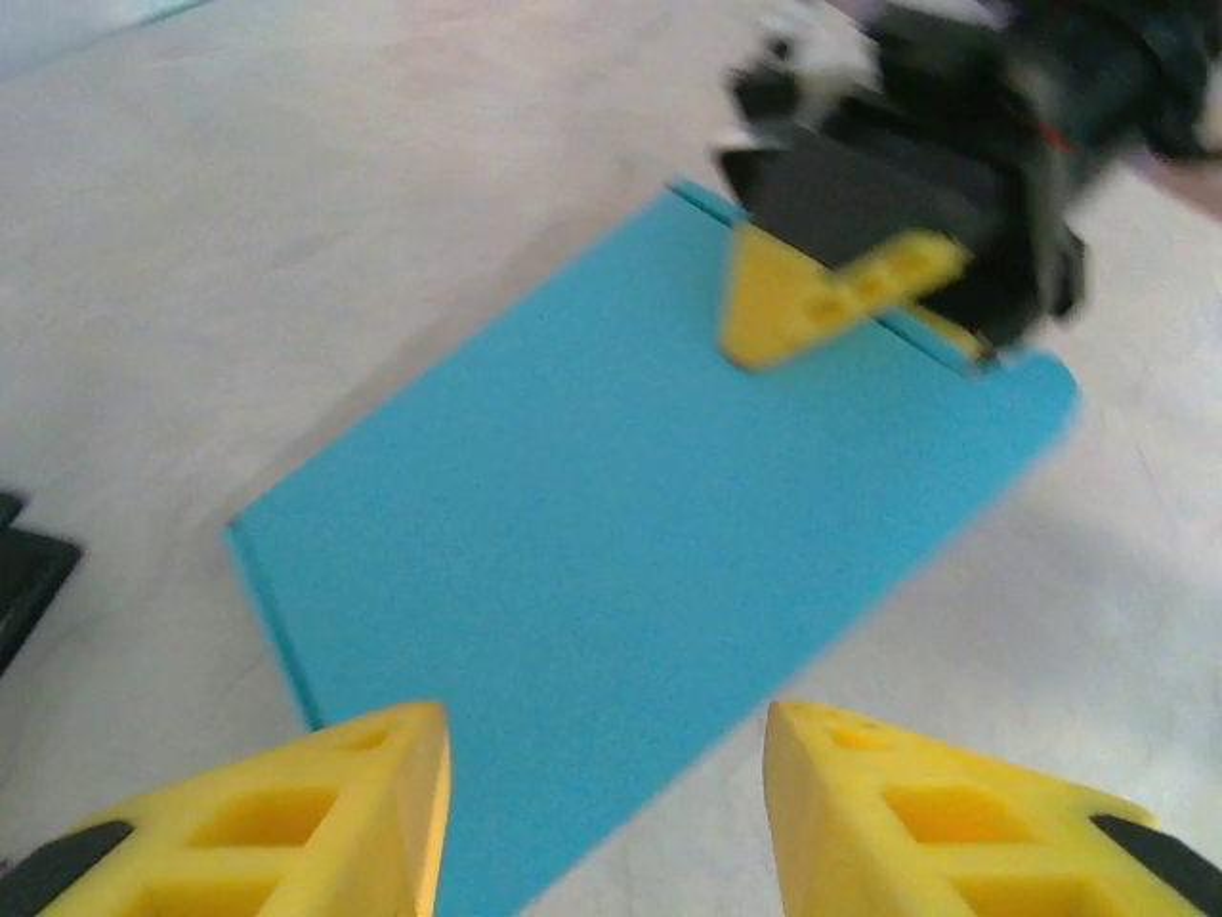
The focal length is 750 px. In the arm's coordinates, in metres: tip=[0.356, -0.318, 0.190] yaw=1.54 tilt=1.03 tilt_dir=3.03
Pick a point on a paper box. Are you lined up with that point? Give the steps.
Paper box: at (650, 516)
Where the gripper would land, going straight down: (546, 838)
Error right in the image ≈ 0.025 m
Error up in the image ≈ 0.081 m
Image right, in the arm's axes = (cos(yaw), sin(yaw)) = (cos(1.54), sin(1.54)) = (0.031, 1.000)
Image up, in the arm's axes = (-sin(yaw), cos(yaw)) = (-1.000, 0.031)
Move = error right × image right + error up × image up = 0.025 × (0.031, 1.000) + 0.081 × (-1.000, 0.031) = (-0.080, 0.028) m
New position = tip + move = (0.356, -0.318) + (-0.080, 0.028) = (0.276, -0.290) m
Distance to move = √((-0.080)² + 0.028²) = 0.085 m
Lined up (within 0.02 m)? 0.085 ≥ 0.02, so no
